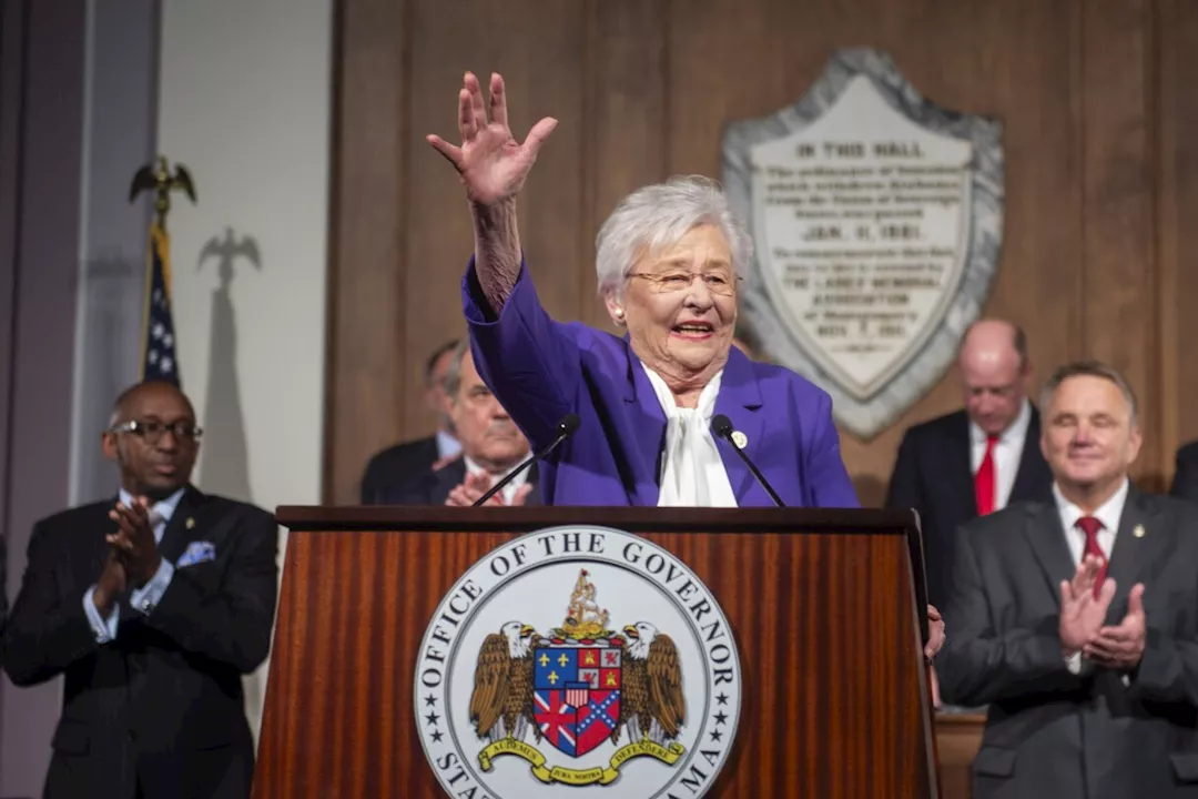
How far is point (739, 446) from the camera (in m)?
4.66
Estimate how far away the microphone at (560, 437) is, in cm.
451.2
